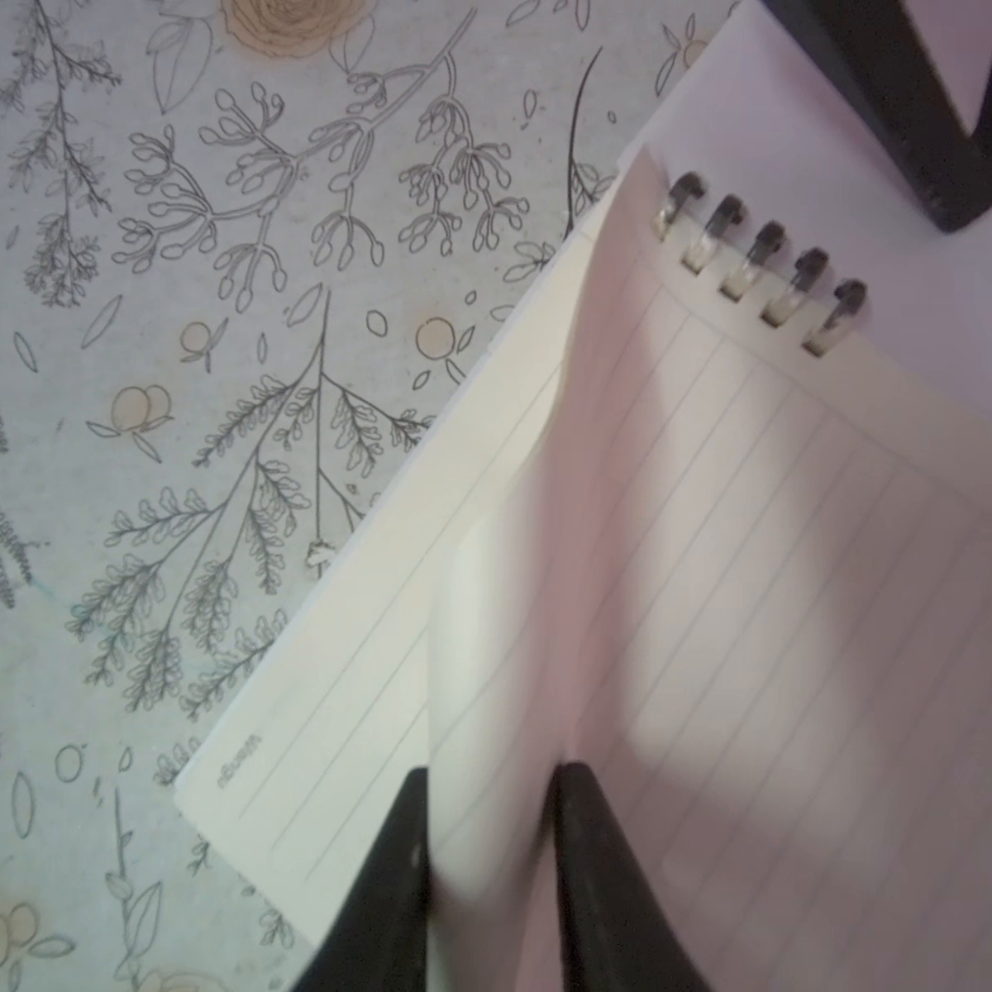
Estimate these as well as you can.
the white notebook lateral displacement relative to the gripper: Right 7.9 centimetres
the white notebook offset from fingertips along pointing direction: 1.4 centimetres
